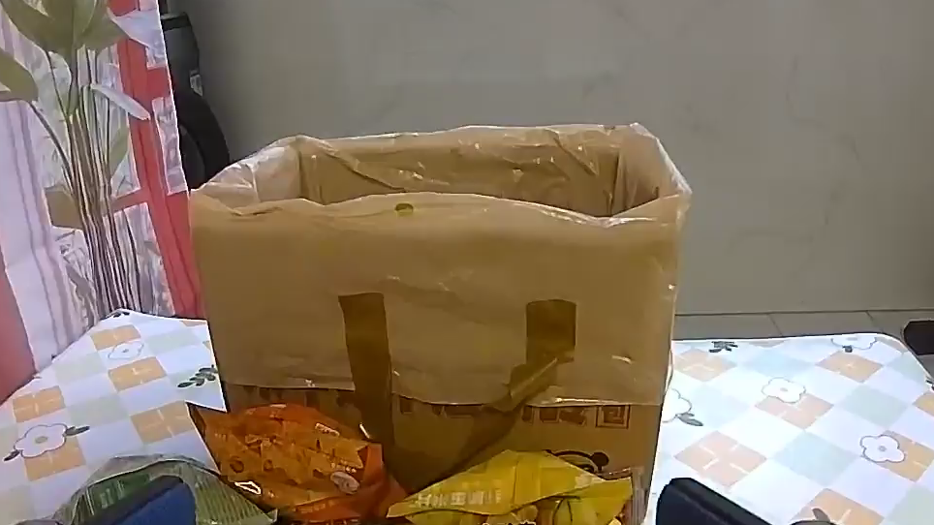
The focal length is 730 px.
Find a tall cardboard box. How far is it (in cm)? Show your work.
Pixel: (467, 293)
Edge pixels: (200, 274), (672, 330)
Span in the image = √((672 - 200)² + (330 - 274)²) = 475 px
Physical span ≈ 29.1 cm
Distance = focal length × physical span / span in the image = 730 × 29.1 / 475 = 44.7 cm
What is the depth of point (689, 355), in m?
0.669
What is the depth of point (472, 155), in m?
0.578
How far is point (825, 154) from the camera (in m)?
1.527
